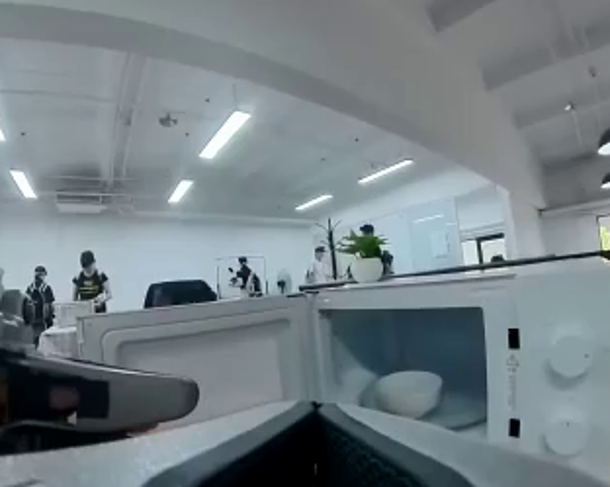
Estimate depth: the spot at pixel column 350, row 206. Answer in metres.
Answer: 5.62 metres
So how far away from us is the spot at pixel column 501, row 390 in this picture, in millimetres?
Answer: 258 millimetres
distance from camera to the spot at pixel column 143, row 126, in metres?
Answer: 3.72 metres
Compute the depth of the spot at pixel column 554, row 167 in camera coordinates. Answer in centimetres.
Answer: 434 centimetres
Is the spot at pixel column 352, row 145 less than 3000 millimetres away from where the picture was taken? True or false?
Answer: false
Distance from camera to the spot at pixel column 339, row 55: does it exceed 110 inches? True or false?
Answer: false
